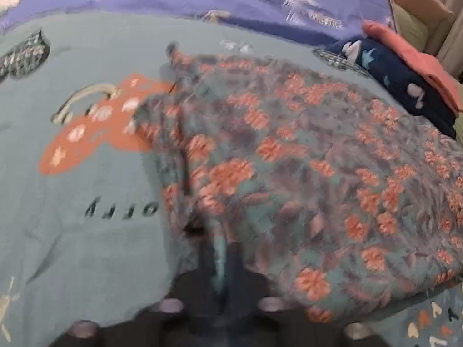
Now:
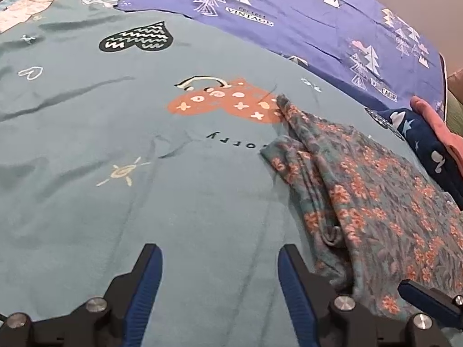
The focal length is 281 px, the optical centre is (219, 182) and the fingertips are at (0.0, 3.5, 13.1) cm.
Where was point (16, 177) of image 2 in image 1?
out of view
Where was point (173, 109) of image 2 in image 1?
[45, 168]
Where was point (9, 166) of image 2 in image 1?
out of view
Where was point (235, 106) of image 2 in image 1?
[125, 129]
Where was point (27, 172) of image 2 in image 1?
out of view
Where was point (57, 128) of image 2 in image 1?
out of view
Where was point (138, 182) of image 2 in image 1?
[15, 335]
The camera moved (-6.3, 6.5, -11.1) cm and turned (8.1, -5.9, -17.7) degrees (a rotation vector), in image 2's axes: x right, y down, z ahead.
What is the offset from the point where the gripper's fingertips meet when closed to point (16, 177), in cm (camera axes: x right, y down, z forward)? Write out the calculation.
Match in image 1: out of view, so can't triangulate
Depth by eye ≈ 21.5 cm
Right of the camera ≈ -19.3 cm
Down from the camera ≈ -0.4 cm
From the fingertips = (right, down, depth) - fingertips = (-19.3, -0.4, 21.5) - (0.0, 3.5, 13.1) = (-19.3, -3.9, 8.4) cm
Between the fingers? no
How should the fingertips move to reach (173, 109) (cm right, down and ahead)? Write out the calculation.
Match in image 1: (45, 168)
Lens distortion: too large to triangulate
Depth by eye ≈ 33.2 cm
Right of the camera ≈ -5.7 cm
Down from the camera ≈ -8.8 cm
From the fingertips = (right, down, depth) - fingertips = (-5.7, -8.8, 33.2) - (0.0, 3.5, 13.1) = (-5.7, -12.3, 20.1) cm
Between the fingers? no
